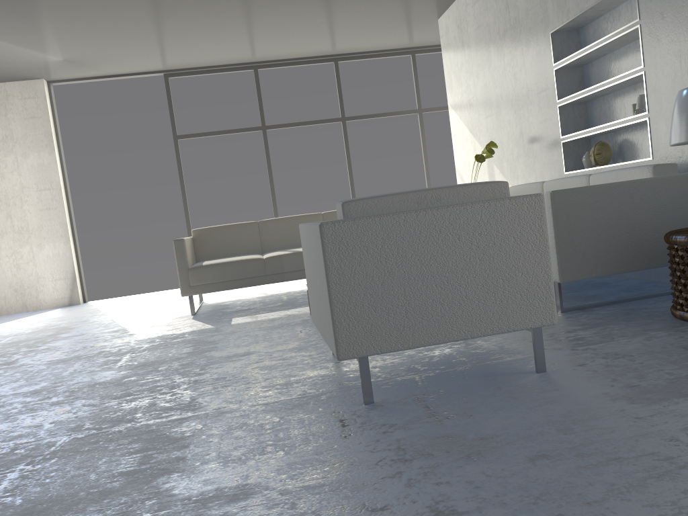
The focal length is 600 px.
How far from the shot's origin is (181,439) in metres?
1.80

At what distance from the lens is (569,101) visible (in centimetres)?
402

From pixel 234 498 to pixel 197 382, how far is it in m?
1.16

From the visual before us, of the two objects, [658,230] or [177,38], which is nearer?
[658,230]

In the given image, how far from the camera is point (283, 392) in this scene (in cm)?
216

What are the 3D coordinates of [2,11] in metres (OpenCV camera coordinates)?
(-2.63, -1.90, 4.58)

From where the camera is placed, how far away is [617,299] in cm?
294

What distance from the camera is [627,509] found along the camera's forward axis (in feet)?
3.62

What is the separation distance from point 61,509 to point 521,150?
4251 mm

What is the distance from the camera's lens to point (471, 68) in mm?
5561

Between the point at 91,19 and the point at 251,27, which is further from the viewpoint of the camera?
the point at 251,27

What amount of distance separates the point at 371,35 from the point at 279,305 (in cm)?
353

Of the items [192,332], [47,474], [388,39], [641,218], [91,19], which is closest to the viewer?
[47,474]

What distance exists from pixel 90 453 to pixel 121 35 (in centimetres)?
471

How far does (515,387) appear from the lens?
1876mm

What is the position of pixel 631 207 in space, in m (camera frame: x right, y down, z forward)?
(1.38, -0.24, 2.85)

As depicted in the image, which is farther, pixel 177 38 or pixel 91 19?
pixel 177 38

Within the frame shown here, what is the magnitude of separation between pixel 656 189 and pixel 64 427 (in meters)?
2.76

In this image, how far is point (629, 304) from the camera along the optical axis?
2.88m

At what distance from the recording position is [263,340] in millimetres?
3189

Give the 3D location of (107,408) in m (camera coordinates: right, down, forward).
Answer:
(-0.90, 0.57, 2.25)

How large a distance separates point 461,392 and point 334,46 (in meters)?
5.59

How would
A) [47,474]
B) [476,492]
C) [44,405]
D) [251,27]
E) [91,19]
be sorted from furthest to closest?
[251,27], [91,19], [44,405], [47,474], [476,492]
